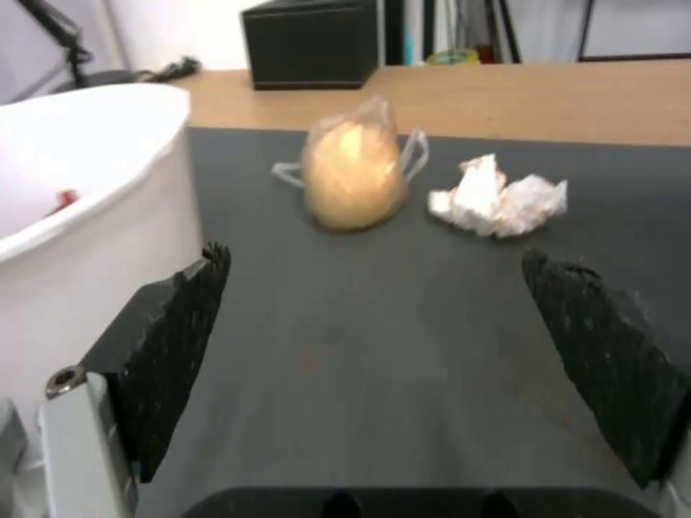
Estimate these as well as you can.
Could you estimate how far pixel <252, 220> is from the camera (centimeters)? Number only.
30.8
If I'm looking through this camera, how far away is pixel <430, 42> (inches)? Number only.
46.8
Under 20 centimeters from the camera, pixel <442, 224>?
Nope
